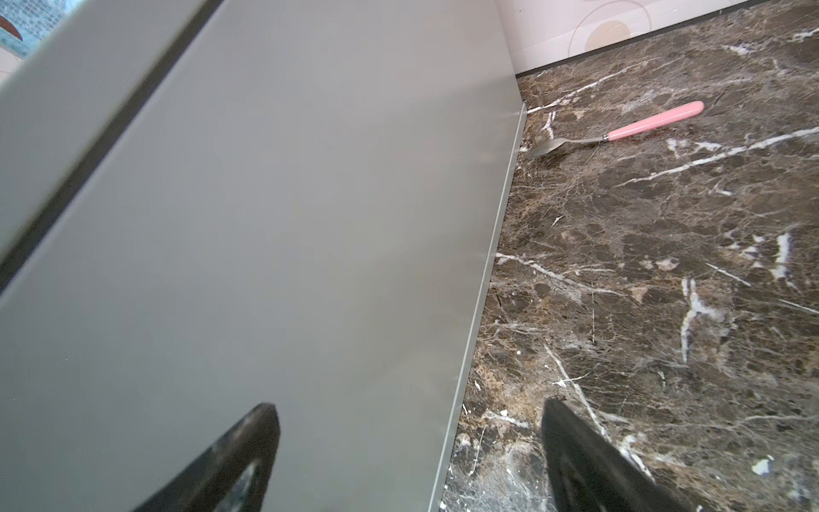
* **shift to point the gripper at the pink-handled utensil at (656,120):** right 0.281m / up 0.069m
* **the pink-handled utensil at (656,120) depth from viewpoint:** 0.321m
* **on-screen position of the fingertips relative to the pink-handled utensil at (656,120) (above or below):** below
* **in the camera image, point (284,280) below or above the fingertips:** above
